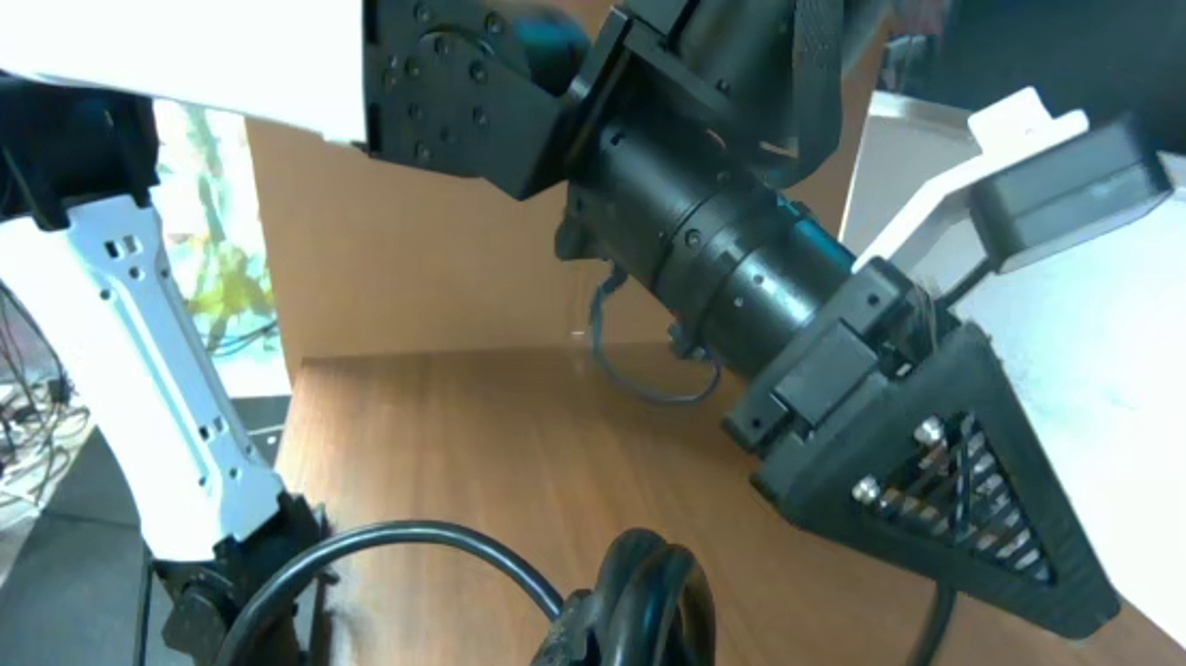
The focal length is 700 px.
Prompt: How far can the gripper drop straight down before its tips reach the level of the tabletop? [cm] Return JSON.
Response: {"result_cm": 39}

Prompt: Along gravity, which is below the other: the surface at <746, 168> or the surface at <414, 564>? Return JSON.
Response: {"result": "surface at <414, 564>"}

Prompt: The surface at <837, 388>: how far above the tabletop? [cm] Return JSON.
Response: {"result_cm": 38}

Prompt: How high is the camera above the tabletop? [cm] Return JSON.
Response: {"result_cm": 46}

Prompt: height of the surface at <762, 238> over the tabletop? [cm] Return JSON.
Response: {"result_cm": 41}

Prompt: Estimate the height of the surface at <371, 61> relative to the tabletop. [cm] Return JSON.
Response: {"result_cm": 44}

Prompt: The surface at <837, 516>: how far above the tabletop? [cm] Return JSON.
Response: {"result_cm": 36}

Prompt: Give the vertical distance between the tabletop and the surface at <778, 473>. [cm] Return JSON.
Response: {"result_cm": 36}

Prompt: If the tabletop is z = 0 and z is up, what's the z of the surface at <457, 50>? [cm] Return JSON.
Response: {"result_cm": 45}

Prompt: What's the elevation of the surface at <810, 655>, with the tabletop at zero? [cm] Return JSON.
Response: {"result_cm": 0}

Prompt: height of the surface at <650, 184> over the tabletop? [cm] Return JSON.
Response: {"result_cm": 41}

